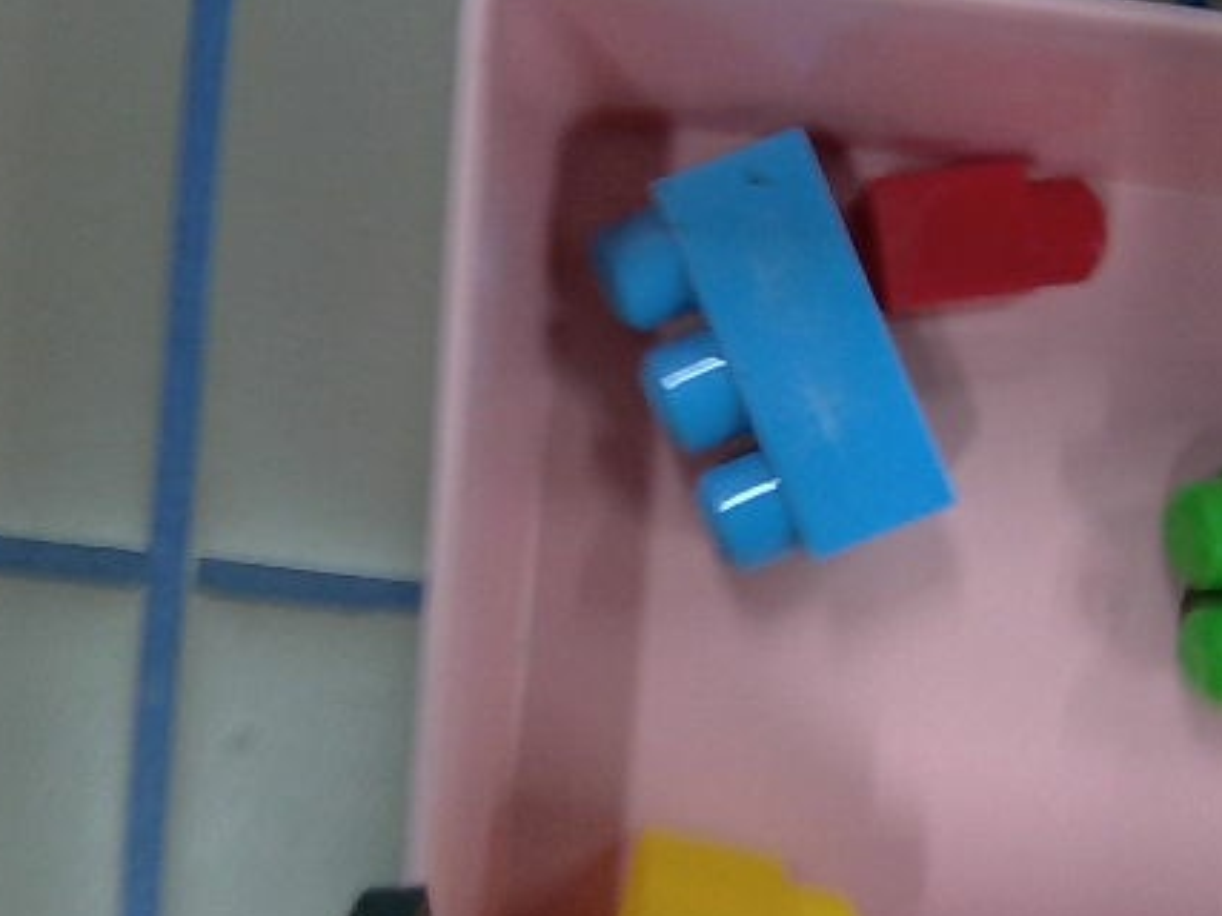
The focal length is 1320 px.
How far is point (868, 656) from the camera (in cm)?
38.2
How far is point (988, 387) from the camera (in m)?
0.379
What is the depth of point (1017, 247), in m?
0.341
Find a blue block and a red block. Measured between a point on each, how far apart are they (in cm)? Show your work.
Blue block: at (788, 364), depth: about 32.1 cm
Red block: at (974, 230), depth: about 33.9 cm
Offset in the image plane: about 6.0 cm
Depth offset = 33.9 - 32.1 = 1.8 cm
Distance = sqrt(offset in the image plane^2 + depth offset^2) = sqrt(6.0^2 + 1.8^2) = 6.3 cm
